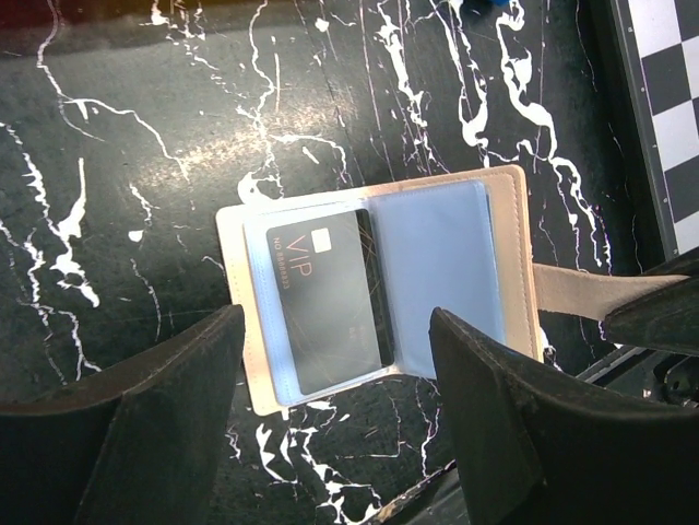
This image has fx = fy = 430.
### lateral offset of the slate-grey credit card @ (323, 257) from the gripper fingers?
0.3 inches left

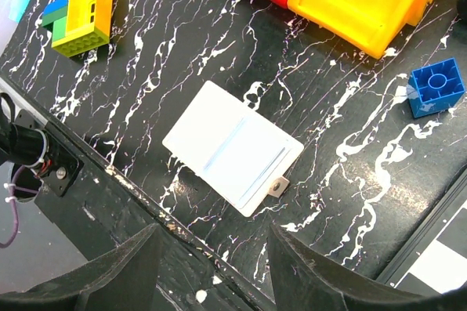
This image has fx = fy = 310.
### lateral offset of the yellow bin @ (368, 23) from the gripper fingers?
5.8 inches right

